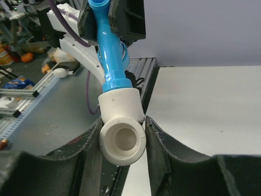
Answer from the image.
Measured from the fingertips, the white elbow fitting @ (121, 123) is 3.0cm away.
